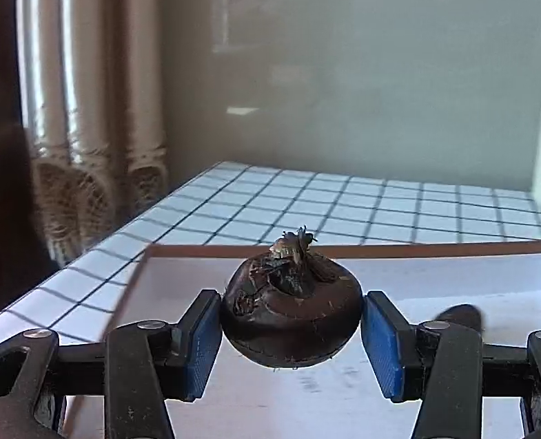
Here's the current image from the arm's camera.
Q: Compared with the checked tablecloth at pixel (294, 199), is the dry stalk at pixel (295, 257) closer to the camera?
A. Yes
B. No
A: A.
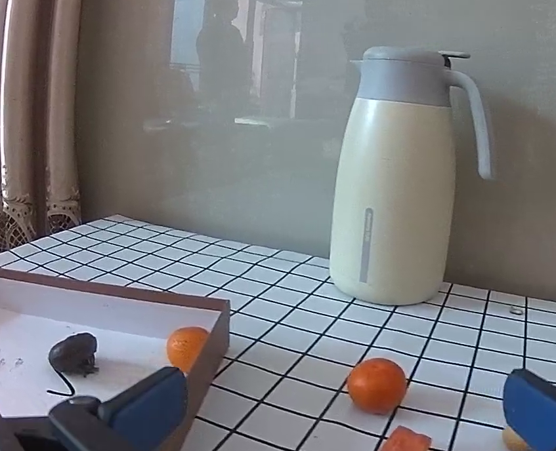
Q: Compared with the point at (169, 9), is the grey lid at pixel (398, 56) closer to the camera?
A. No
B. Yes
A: B.
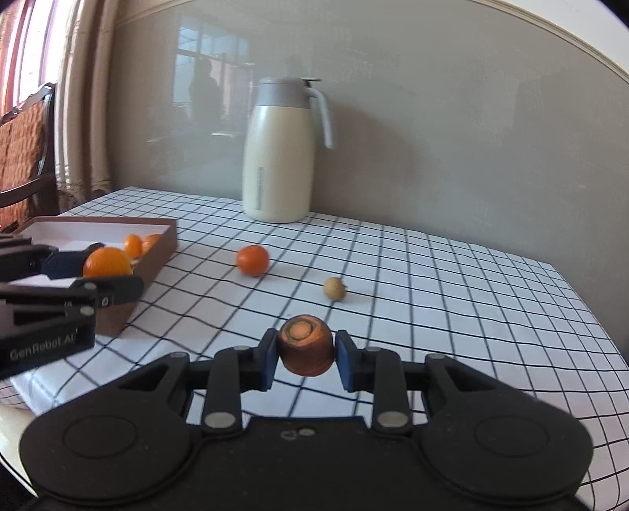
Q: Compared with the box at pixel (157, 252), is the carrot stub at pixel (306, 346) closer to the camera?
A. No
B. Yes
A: B.
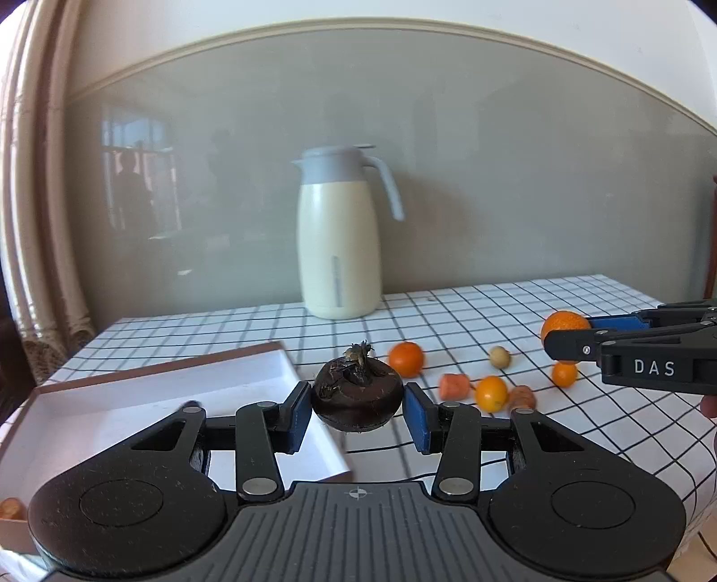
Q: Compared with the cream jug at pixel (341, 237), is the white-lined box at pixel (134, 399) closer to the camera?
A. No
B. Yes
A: B.
